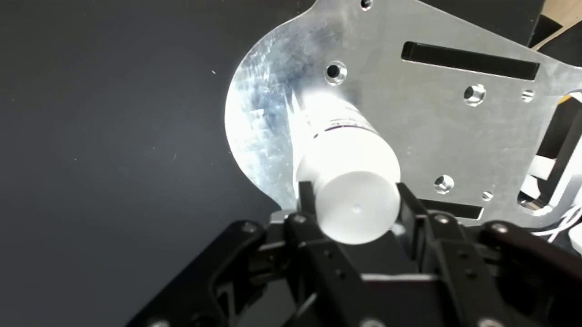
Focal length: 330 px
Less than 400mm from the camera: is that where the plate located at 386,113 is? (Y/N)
Y
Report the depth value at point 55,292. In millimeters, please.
308mm
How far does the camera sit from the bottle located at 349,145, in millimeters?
162mm
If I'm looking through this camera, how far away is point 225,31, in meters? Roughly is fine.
0.23m
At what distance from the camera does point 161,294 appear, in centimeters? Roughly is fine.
9cm
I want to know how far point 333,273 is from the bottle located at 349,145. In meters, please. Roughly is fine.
0.08m
